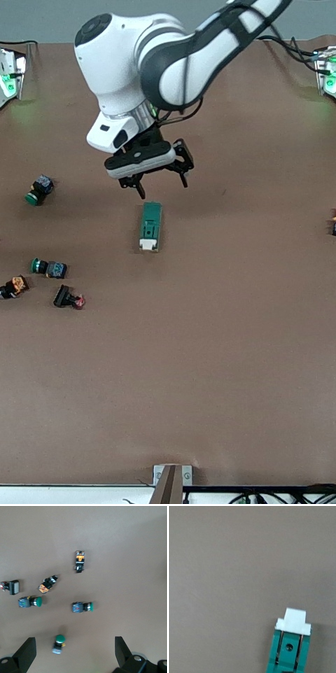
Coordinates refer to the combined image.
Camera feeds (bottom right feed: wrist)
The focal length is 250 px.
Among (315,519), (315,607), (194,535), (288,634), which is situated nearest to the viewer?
(288,634)

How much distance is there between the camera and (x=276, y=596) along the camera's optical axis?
34.9cm

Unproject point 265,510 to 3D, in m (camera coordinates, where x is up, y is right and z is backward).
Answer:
(0.120, 0.019, -0.382)

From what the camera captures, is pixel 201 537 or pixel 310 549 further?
pixel 201 537

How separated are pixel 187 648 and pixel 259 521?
0.219 m

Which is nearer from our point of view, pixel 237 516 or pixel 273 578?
pixel 273 578

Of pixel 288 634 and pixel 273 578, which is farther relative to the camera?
pixel 273 578

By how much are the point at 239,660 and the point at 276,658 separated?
6.7 cm

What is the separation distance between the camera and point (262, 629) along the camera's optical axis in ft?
1.121

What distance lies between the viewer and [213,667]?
34.0 centimetres

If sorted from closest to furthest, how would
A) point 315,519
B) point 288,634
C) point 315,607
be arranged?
point 288,634, point 315,607, point 315,519

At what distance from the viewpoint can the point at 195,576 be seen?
1.229 ft

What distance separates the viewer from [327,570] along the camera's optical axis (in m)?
0.347

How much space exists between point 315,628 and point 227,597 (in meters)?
0.127

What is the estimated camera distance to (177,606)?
1.208 feet

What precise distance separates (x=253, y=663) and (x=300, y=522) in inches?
8.23

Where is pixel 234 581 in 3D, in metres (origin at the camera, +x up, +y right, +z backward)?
(0.012, -0.027, -0.364)

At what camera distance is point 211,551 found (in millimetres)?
380

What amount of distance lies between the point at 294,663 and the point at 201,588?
171 mm

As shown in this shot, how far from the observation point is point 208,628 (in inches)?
13.89

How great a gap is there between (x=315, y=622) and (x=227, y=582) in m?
0.134

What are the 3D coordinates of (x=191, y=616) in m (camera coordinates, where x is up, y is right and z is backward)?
(-0.040, -0.092, -0.361)

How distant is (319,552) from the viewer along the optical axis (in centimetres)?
35.5
